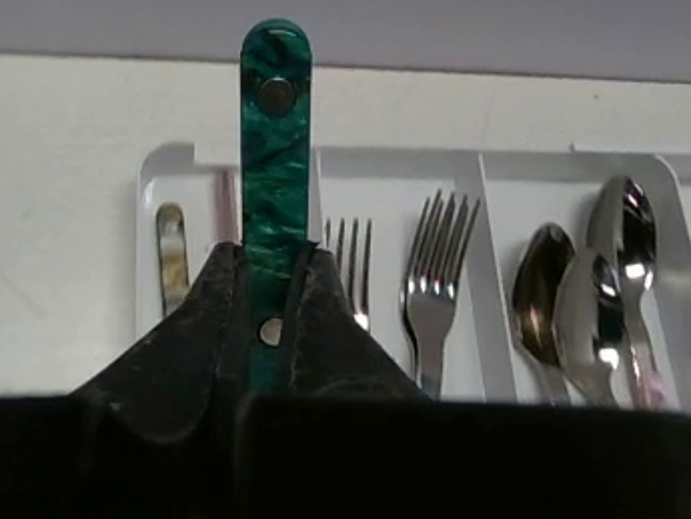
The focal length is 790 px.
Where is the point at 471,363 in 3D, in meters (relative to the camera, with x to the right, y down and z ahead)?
(0.058, 0.048, 0.377)

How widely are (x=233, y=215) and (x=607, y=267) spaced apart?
0.591ft

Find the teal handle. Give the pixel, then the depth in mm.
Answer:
(277, 161), 138 mm

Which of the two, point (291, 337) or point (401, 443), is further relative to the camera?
point (291, 337)

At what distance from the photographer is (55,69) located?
0.369m

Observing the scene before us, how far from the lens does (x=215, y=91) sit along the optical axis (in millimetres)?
388

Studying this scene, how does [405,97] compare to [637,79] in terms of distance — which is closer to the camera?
[405,97]

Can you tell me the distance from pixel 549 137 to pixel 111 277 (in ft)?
0.803

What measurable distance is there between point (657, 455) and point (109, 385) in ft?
0.205

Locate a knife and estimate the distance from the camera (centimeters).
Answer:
(173, 253), 35.2 centimeters

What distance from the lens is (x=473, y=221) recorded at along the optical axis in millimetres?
380

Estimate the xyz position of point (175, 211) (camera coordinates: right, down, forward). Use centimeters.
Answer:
(-7.8, -2.2, 35.7)

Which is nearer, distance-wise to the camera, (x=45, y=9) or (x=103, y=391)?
(x=103, y=391)

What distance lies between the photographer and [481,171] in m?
0.376

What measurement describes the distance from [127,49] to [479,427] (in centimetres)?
37.4

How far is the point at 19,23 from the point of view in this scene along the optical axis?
344mm

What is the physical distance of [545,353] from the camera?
0.378 metres

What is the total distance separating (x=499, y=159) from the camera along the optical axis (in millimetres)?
388

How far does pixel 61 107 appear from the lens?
1.192ft
